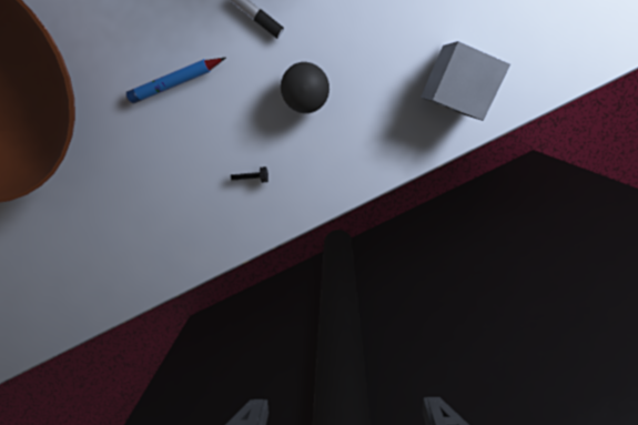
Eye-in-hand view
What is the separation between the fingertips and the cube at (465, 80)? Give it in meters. 0.258 meters.
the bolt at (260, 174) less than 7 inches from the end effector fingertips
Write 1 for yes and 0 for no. 0
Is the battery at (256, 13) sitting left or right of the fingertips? Left.
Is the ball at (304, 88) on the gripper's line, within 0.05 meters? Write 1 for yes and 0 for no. 0
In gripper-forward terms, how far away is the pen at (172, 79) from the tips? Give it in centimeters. 25.2 centimeters.
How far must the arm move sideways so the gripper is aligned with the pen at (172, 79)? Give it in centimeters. Left 13.9 centimeters.
